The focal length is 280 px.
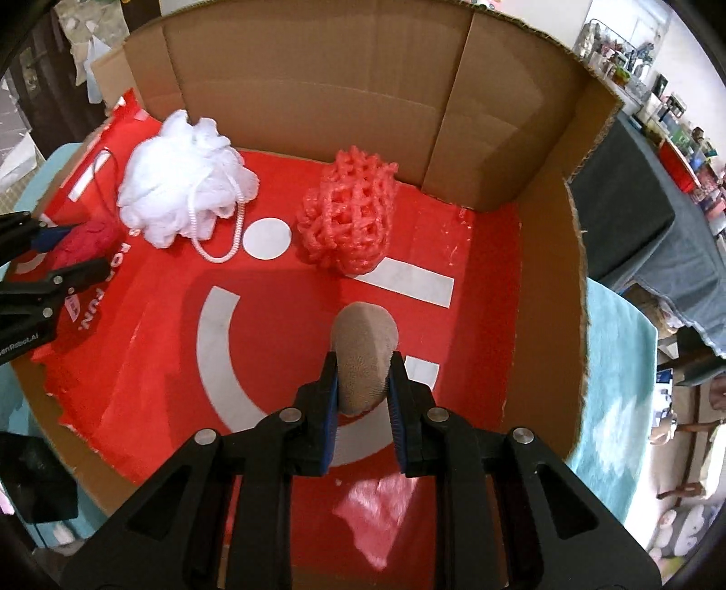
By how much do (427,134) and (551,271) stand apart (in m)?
0.108

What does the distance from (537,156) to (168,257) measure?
247 millimetres

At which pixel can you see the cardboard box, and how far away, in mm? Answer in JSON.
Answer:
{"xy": [318, 82], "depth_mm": 137}

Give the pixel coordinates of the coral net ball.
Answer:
(350, 213)

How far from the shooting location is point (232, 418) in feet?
0.407

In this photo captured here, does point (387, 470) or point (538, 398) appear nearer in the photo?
point (538, 398)

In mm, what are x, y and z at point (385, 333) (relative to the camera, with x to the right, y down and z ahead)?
(10, 19, 119)

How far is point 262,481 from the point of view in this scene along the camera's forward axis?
51 millimetres

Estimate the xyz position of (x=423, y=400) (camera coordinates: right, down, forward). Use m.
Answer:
(0.021, 0.038, 0.088)

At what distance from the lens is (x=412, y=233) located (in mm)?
179

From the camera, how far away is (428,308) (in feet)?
0.525

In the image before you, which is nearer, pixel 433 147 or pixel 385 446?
pixel 385 446

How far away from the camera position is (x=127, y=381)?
0.400ft

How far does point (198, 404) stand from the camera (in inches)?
4.90

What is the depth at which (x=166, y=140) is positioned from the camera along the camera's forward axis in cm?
11.5

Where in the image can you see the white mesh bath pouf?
(182,182)

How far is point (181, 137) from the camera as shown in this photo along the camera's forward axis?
4.71 inches

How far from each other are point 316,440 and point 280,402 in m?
0.067

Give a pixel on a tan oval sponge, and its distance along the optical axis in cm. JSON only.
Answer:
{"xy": [365, 350], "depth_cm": 11.2}

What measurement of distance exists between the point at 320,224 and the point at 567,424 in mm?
125

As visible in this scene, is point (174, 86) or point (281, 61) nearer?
point (281, 61)
